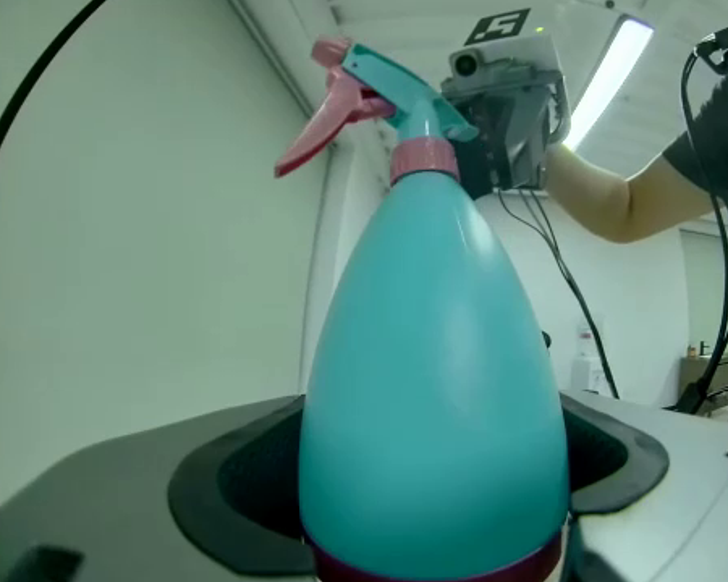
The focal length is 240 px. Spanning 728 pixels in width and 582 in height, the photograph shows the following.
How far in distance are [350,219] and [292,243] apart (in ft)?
2.064

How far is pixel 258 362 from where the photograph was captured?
1.449 m

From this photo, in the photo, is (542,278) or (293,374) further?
(542,278)

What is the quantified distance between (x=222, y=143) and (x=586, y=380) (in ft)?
11.036

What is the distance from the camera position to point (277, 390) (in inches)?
63.68

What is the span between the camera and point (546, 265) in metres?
2.175

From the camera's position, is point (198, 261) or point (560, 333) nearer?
point (198, 261)

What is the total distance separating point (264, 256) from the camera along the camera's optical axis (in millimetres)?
1462

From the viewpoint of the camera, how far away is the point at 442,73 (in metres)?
1.347

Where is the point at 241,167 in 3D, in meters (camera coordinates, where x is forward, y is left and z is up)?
(1.188, 0.667, 0.629)

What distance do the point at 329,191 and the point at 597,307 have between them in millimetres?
3005

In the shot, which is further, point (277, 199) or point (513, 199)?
point (513, 199)

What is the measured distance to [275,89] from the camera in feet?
4.073

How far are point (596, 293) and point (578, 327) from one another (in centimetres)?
45.9

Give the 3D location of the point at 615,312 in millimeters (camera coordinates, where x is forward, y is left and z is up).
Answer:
(1824, -2728, -307)

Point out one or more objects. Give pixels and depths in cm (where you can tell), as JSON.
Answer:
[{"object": "bottle", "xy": [431, 345]}, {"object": "ceiling strip light", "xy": [612, 80], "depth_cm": 60.4}]

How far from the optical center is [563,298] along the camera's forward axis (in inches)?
81.22

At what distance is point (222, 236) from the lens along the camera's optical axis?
3.796ft
